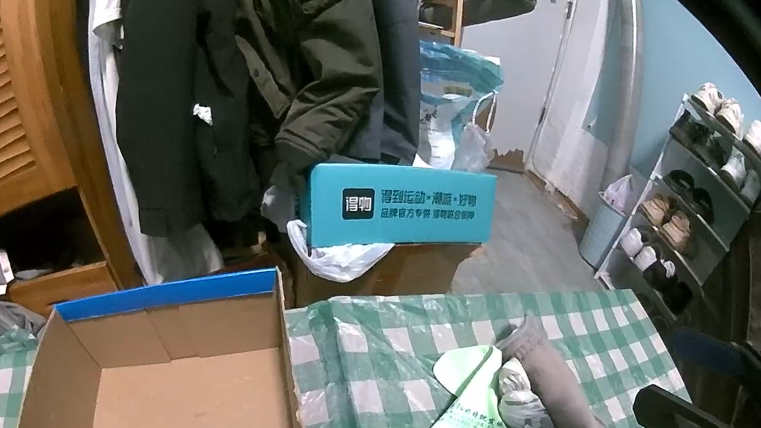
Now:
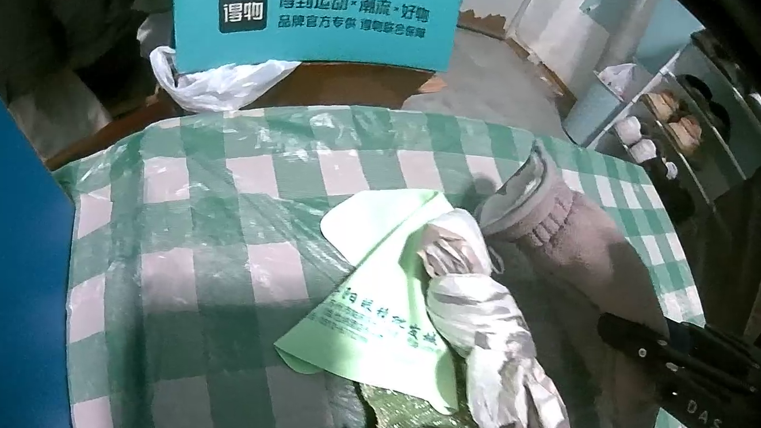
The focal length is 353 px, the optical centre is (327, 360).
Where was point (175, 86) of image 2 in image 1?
[308, 256]
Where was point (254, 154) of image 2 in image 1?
[397, 327]
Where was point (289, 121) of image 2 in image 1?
[413, 305]
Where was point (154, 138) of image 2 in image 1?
[338, 310]
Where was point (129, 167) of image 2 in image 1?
[325, 326]
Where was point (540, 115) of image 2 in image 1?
[558, 248]
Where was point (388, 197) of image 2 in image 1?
[469, 353]
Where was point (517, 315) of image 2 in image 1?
[543, 408]
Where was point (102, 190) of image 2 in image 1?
[305, 337]
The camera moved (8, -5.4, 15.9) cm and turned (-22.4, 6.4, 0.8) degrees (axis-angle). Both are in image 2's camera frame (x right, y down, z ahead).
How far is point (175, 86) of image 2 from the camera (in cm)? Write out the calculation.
Same point in image 1: (308, 256)
Lens distortion: too large to triangulate
Estimated depth ≈ 27.9 cm
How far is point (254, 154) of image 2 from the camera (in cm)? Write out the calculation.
Same point in image 1: (397, 327)
Lens distortion: too large to triangulate
Estimated depth ≈ 19.0 cm
